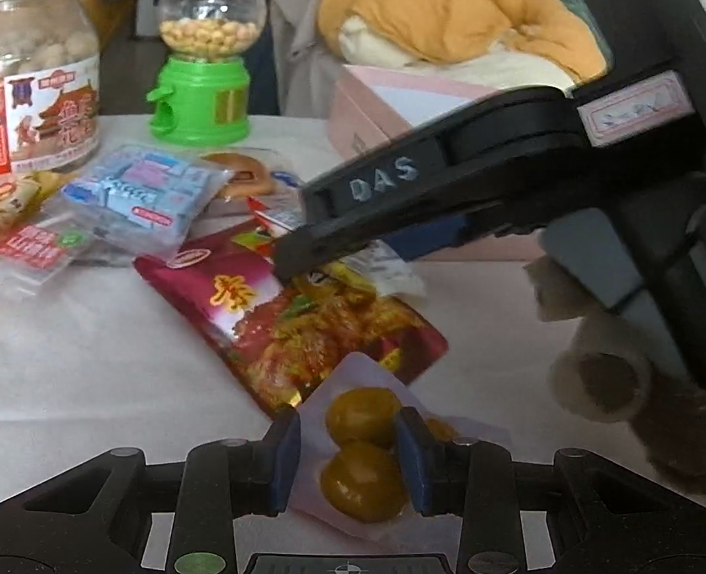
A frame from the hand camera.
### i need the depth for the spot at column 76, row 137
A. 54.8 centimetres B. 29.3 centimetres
B

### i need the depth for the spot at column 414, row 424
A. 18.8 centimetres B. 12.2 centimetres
B

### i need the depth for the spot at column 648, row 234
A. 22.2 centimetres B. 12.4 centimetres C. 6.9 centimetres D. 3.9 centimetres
B

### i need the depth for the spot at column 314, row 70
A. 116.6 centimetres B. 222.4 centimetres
A

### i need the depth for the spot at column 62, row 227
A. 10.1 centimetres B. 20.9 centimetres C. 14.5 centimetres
B

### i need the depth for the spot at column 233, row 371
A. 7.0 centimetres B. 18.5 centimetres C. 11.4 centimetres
B

